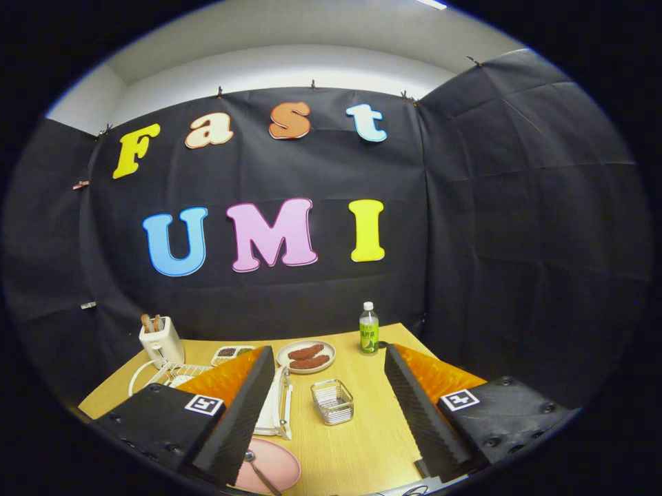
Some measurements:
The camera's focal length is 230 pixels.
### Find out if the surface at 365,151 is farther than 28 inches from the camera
Yep.

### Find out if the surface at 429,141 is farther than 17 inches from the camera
Yep.

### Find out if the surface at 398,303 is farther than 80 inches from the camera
Nope.

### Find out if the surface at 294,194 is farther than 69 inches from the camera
Nope.

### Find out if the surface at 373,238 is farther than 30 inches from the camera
Yep.

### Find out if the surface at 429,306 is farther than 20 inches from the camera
Yep.

